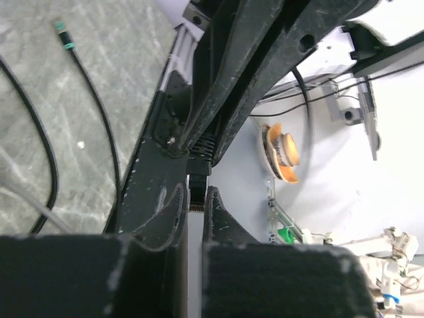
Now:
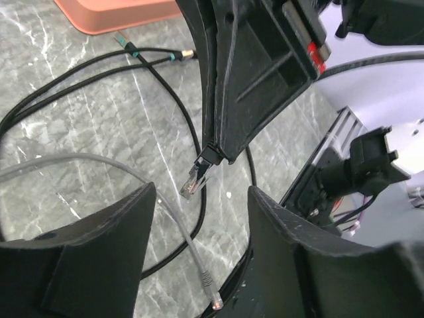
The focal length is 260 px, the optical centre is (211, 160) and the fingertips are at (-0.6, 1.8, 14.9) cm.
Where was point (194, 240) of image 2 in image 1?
[53, 209]
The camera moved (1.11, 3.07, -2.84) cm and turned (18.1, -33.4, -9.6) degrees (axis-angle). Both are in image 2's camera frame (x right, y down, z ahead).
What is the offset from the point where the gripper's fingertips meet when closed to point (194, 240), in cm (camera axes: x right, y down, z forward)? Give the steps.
Match in image 1: (53, 209)
Lens distortion: small
With the camera's turn undone = (53, 209) rotated by (-18.1, 33.4, 9.6) degrees = (203, 274)
Shift in y = 274 - 240 = 34 px
Pixels from centre = 274 - 160 = 114 px
Depth = (focal length * move down - pixels from centre * move ahead) / shift = (260 * 3.07 - 114 * (-2.84)) / 34 = (798.2 - (-323.76)) / 34 = 1121.96 / 34 = 33.0 cm
Right of the camera = (x - centre x) * depth / focal length = (194 - 211) * 33.0 / 260 = -2.2 cm
Down from the camera = (y - centre y) * depth / focal length = (240 - 160) * 33.0 / 260 = 10.2 cm
From the fingertips = (right, down, depth) - fingertips = (-2.2, 10.2, 33.0) - (-0.6, 1.8, 14.9) = (-1.6, 8.4, 18.1) cm
Would the fingertips close on that exact spot? no
